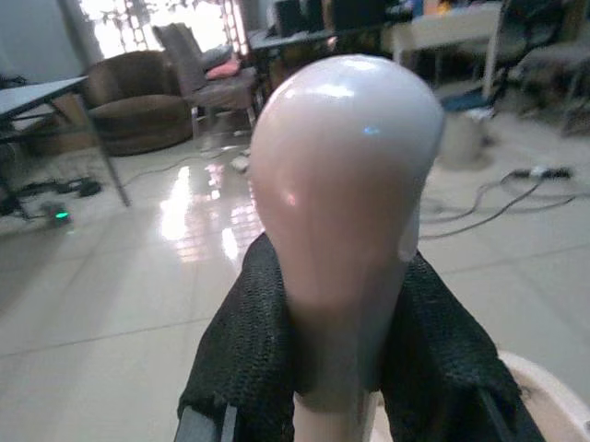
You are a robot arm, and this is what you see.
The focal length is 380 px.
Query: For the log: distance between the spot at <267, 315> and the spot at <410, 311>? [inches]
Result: 1.0 inches
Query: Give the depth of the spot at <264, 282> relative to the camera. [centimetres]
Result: 6.8 centimetres
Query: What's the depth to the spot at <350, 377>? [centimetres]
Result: 7.1 centimetres
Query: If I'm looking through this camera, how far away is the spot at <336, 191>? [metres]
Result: 0.069 metres
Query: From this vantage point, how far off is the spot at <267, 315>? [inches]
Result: 2.5 inches
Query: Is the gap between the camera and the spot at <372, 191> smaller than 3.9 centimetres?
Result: no
